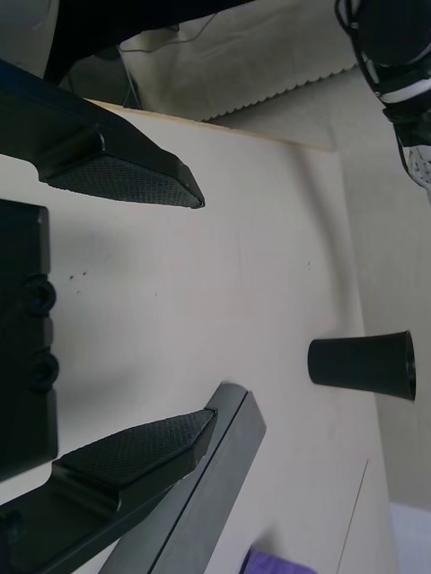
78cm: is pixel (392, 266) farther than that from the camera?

yep

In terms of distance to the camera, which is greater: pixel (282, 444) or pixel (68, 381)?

pixel (282, 444)

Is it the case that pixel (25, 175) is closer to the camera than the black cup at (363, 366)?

yep

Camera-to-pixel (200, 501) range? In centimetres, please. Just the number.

21.9

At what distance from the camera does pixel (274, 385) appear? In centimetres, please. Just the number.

37.9

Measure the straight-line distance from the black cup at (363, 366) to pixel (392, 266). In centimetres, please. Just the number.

66.6

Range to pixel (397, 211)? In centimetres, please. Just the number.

95.8

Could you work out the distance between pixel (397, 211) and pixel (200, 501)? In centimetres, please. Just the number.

95.4

